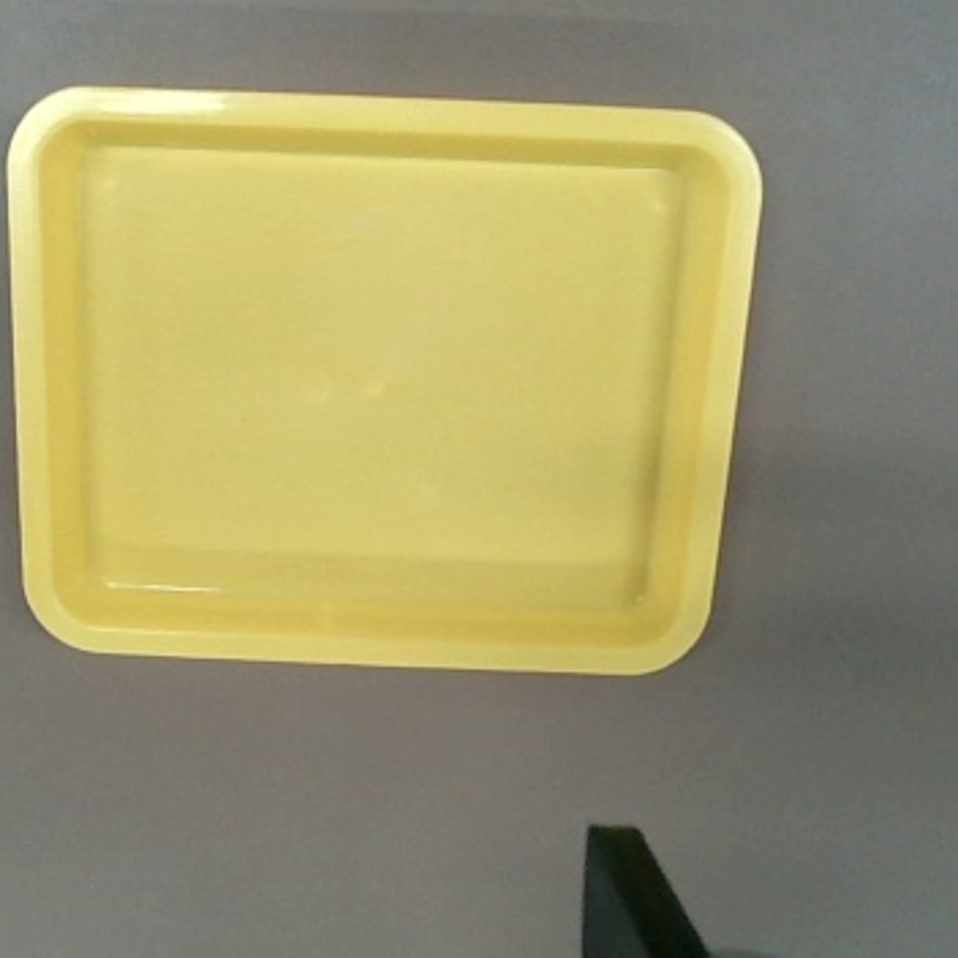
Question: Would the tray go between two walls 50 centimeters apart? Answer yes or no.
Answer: yes

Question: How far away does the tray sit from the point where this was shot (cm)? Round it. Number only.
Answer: 51

